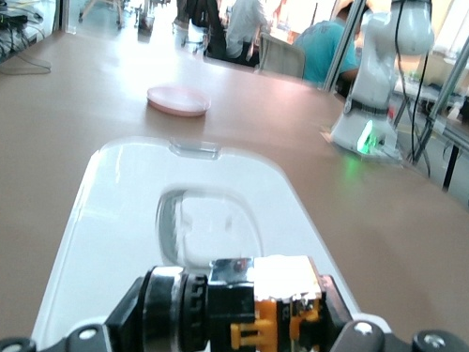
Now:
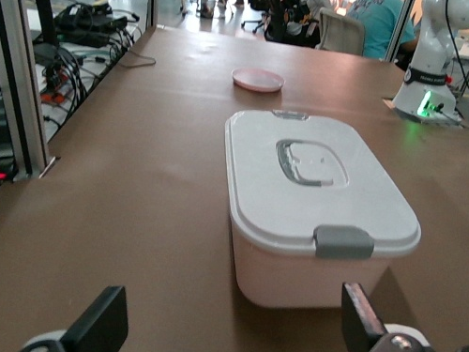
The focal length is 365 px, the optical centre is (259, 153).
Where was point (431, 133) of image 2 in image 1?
[371, 173]
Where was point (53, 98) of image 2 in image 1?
out of view
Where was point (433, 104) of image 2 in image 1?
[374, 140]
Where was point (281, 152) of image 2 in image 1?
[166, 212]
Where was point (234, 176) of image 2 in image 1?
[65, 260]
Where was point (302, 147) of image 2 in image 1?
[201, 203]
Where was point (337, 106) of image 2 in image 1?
[268, 137]
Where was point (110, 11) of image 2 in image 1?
[4, 7]
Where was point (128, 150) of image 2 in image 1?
out of view
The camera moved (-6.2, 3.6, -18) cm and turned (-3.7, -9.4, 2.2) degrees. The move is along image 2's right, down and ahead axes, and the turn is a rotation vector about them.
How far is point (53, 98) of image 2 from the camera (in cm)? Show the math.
In image 1: out of view, so can't triangulate
Depth by eye ≈ 88.1 cm
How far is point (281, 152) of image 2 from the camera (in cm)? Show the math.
In image 1: (166, 212)
Lens distortion: small
With the camera's turn undone = (166, 212) rotated by (3.7, 9.4, -2.2) degrees = (230, 189)
Shift in x = 230 − 281 = -51 px
Pixels from centre = 230 − 259 = -29 px
Depth = (focal length × move right − pixels from centre × move ahead) / shift = (365 × (-6.2) − (-29) × (-18)) / (-51) = (-2263 − 522) / (-51) = -2785 / (-51) = 54.6 cm
